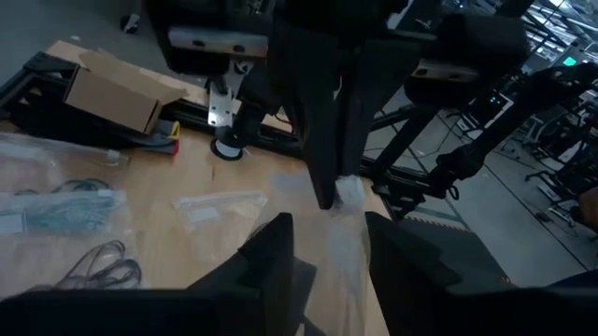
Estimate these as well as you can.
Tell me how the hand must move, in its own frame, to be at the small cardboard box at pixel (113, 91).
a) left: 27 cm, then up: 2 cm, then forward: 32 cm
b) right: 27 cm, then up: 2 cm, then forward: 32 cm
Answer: a)
